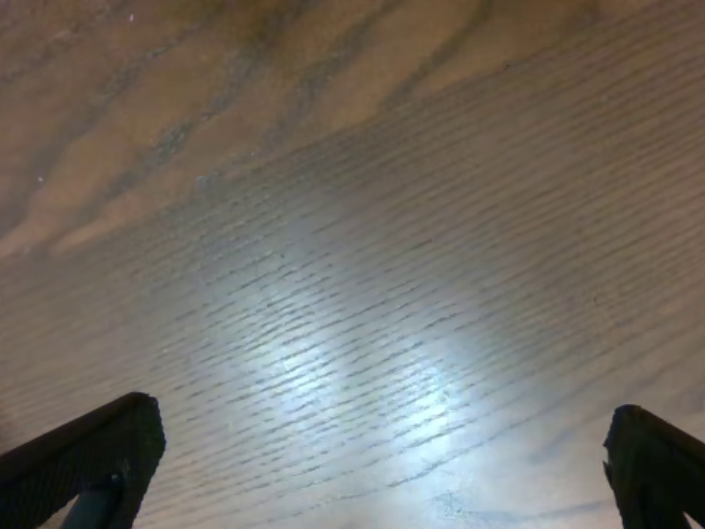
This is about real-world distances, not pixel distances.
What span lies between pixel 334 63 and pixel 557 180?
93 millimetres

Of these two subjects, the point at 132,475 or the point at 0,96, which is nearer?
the point at 132,475

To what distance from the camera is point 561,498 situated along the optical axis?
9.24 inches

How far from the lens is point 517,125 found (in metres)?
0.170

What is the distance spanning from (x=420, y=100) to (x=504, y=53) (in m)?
0.033

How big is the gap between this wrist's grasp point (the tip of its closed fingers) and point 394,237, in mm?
104

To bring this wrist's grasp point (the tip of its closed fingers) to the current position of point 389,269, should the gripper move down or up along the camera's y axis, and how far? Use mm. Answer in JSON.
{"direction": "up", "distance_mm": 32}

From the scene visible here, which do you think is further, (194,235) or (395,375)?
(395,375)

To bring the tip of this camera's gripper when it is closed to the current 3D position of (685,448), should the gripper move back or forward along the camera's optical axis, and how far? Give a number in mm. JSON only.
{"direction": "back", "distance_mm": 24}

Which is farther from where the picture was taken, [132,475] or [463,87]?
[463,87]

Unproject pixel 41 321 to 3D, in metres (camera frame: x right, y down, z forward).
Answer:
(-0.131, 0.024, 0.208)

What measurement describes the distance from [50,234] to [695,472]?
216 millimetres

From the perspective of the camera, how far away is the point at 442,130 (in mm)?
172

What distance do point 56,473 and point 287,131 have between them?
0.132 meters

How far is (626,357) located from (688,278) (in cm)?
4.3

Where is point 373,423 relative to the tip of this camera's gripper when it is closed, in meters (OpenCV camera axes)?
(0.005, 0.040, 0.126)

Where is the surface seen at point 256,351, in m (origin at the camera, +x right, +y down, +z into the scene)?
(-0.041, 0.038, 0.209)

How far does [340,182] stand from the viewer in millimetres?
181

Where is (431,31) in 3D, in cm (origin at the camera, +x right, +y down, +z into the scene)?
(2.7, -8.0, 16.1)

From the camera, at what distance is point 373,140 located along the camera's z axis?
0.175 meters

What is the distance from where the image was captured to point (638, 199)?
17.8 cm

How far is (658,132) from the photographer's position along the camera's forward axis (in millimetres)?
169

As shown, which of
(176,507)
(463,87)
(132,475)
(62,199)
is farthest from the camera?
(176,507)

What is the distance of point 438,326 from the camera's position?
7.94 inches

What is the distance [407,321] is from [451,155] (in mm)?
71

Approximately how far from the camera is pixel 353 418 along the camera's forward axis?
0.723 ft

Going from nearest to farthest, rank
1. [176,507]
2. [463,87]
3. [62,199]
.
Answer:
[463,87], [62,199], [176,507]
